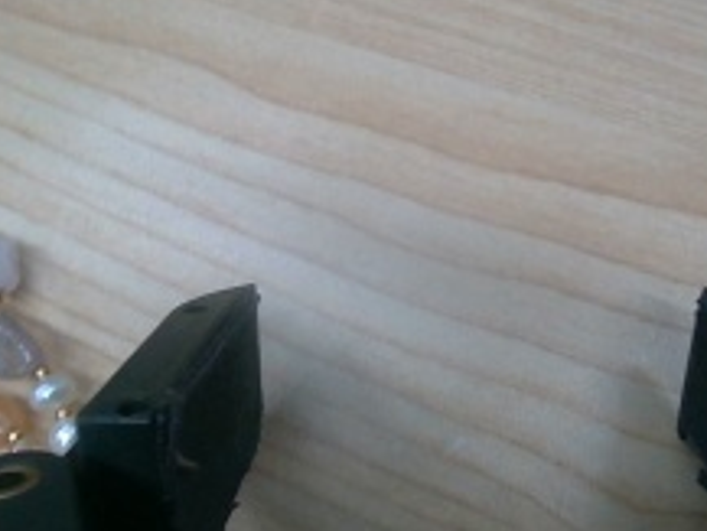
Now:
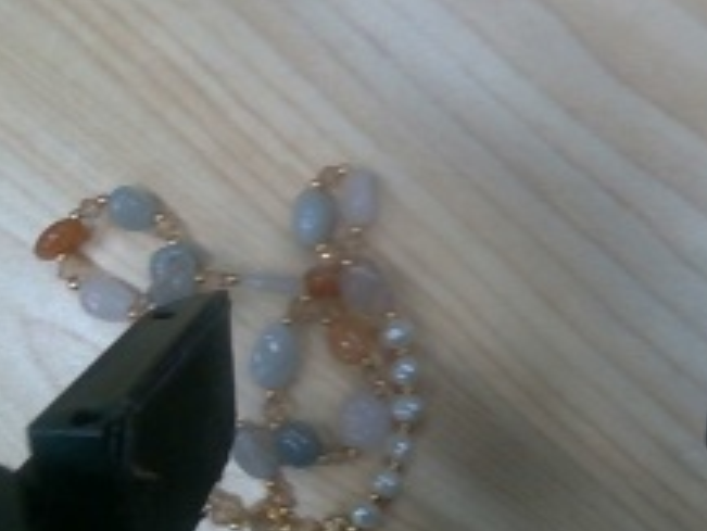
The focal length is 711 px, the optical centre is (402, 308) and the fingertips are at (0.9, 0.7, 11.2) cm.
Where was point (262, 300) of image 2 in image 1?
out of view
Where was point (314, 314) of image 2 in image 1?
out of view
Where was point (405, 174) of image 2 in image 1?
[62, 236]
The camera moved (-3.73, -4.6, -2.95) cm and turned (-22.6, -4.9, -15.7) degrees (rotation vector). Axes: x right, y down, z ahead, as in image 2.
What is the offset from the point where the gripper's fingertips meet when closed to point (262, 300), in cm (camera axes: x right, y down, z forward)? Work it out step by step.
Match in image 1: out of view, so can't triangulate
Depth ≈ 13.7 cm
Right of the camera = (x − centre x) × depth ÷ focal length = (262 − 402) × 13.7 ÷ 711 = -2.7 cm
Down from the camera = (y − centre y) × depth ÷ focal length = (300 − 308) × 13.7 ÷ 711 = -0.2 cm
Offset = (right, down, depth) − fingertips = (-2.7, -0.2, 13.7) − (0.9, 0.7, 11.2) = (-3.6, -0.9, 2.5) cm
Between the fingers? no
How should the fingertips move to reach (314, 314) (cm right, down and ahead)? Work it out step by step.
Match in image 1: out of view, so can't triangulate
Depth ≈ 13.4 cm
Right of the camera = (x − centre x) × depth ÷ focal length = (314 − 402) × 13.4 ÷ 711 = -1.7 cm
Down from the camera = (y − centre y) × depth ÷ focal length = (314 − 308) × 13.4 ÷ 711 = 0.1 cm
Offset = (right, down, depth) − fingertips = (-1.7, 0.1, 13.4) − (0.9, 0.7, 11.2) = (-2.6, -0.6, 2.2) cm
Between the fingers? no
